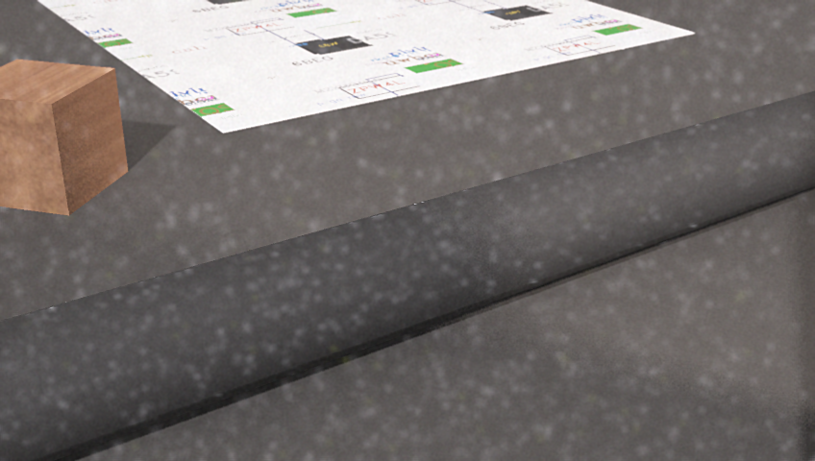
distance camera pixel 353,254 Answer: Somewhere near 19.0 cm.
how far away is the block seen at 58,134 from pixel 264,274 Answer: Estimated: 9.7 cm.
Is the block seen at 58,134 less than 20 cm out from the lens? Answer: no
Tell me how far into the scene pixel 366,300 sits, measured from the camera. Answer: Looks like 18.9 cm.
